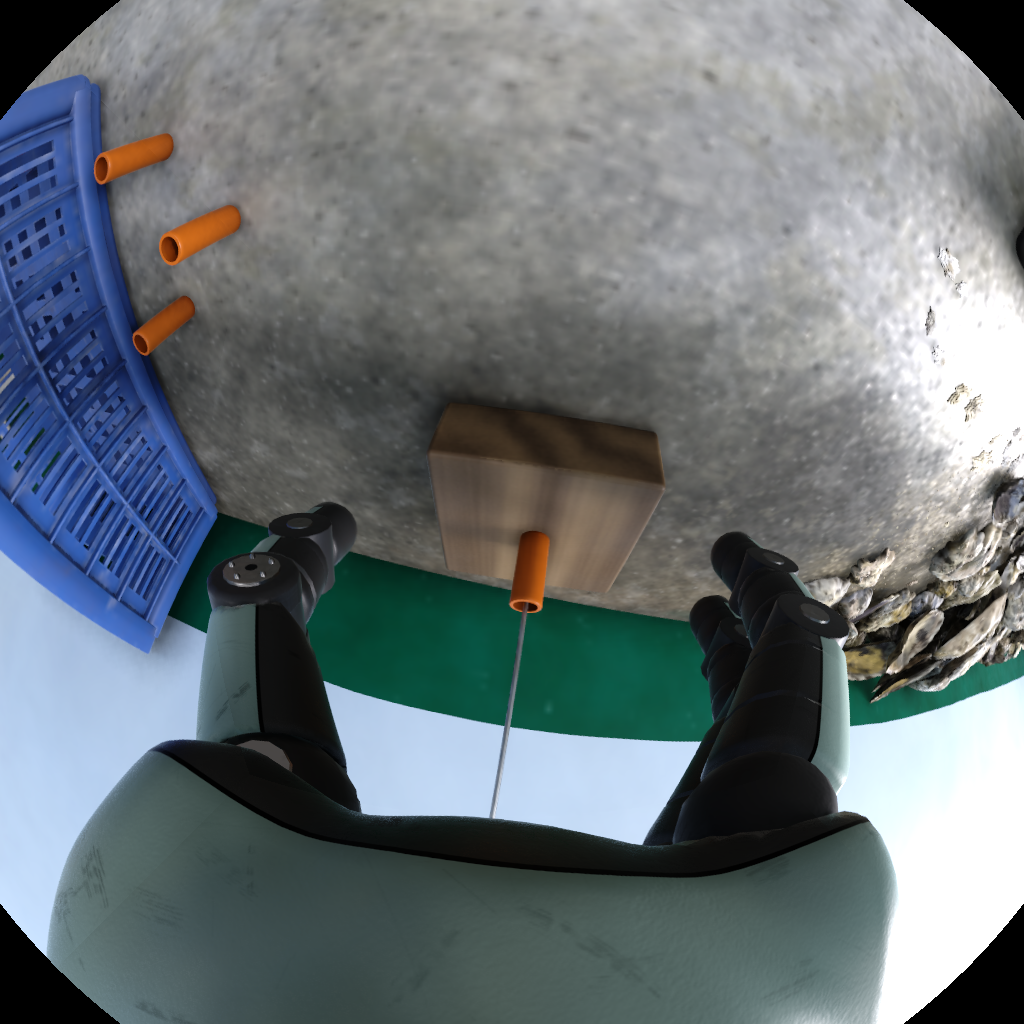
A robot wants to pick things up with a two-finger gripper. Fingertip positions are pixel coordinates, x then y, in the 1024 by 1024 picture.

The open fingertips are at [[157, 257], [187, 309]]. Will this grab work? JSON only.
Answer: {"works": false, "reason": "finger_hits_object"}

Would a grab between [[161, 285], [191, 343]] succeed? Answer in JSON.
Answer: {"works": true}

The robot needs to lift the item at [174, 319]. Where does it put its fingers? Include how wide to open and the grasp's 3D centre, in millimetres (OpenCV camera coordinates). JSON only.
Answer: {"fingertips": [[162, 289], [191, 339]], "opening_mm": 38, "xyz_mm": [-191, -113, 142]}

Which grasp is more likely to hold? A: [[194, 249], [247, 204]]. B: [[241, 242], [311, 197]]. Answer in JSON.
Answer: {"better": "A", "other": "finger_hits_object"}

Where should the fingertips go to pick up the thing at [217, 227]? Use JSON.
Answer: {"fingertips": [[207, 191], [227, 258]]}

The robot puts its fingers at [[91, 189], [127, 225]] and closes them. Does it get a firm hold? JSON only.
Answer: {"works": false, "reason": "misses"}

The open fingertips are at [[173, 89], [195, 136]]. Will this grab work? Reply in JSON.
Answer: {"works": false, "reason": "misses"}

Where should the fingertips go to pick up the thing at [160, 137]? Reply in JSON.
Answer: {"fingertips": [[151, 117], [152, 185]]}

